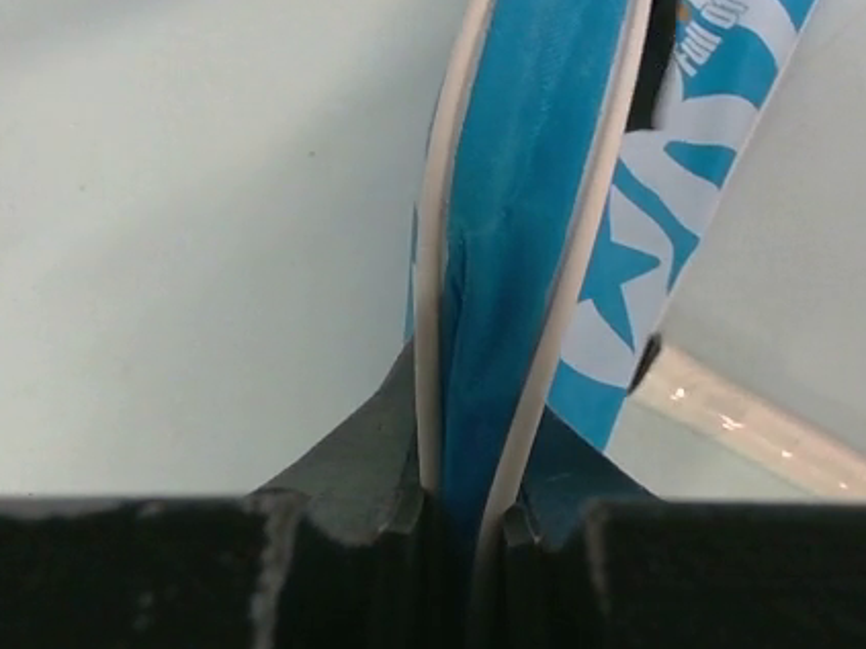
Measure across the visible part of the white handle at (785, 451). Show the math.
Physical size ≈ 2.4 cm
Edges: (774, 473), (800, 422)
Apparent size = √((800 − 774)² + (473 − 422)²) = 57 px
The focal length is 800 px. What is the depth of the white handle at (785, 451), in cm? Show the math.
Depth = focal length × physical size ÷ apparent size = 800 × 2.4 ÷ 57 = 33.7 cm
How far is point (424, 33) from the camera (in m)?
0.40
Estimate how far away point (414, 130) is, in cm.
37.6
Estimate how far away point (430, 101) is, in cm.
38.3
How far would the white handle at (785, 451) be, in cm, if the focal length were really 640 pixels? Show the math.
Depth = focal length × physical size ÷ apparent size = 640 × 2.4 ÷ 57 = 26.9 cm
